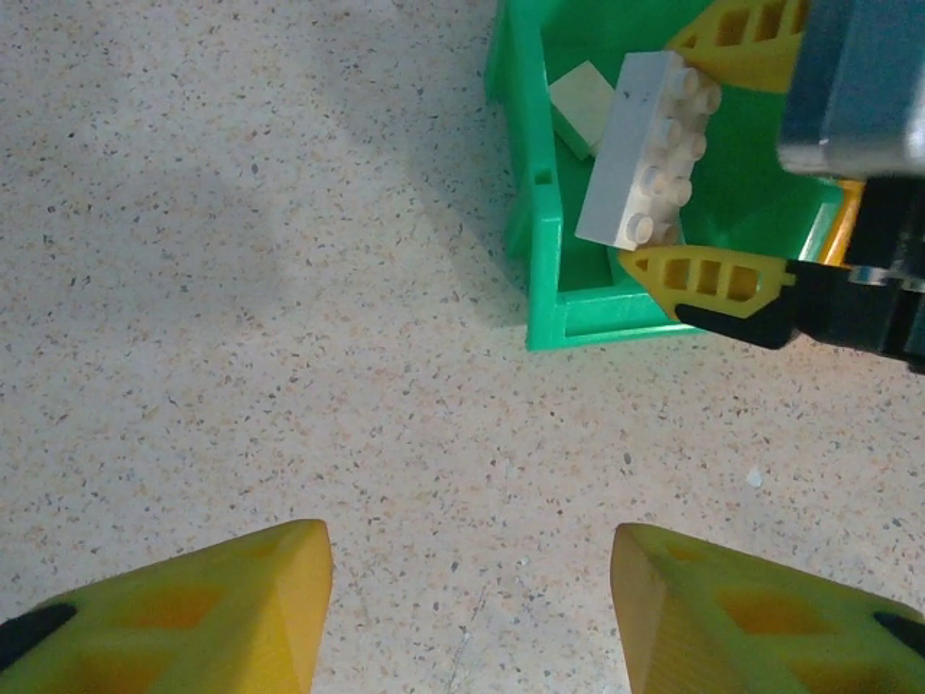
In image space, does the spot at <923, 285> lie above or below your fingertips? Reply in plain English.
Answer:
In the picture, the spot at <923, 285> is above the fingertips.
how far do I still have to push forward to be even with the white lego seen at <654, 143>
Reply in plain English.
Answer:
13.1 cm ahead.
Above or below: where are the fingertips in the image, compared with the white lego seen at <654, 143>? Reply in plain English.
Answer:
The fingertips appear below the white lego seen at <654, 143> in the image.
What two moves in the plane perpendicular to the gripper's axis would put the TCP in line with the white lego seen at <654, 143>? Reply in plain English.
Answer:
It's 6.0 cm to the right and 4.8 cm up in the gripper's frame.
